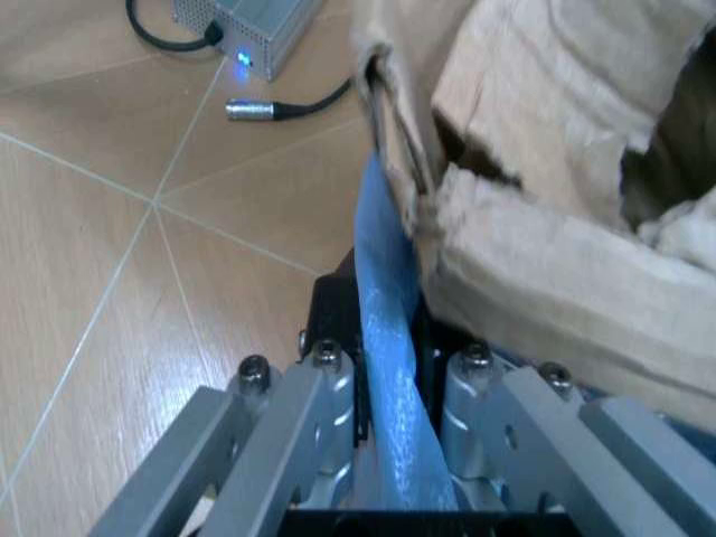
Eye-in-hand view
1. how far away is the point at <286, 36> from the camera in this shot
43 cm
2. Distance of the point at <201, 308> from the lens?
33 cm
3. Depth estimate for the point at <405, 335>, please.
10 cm
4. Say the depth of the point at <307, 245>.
37 cm
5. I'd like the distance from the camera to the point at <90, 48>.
39 cm
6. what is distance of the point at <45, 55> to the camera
37 cm
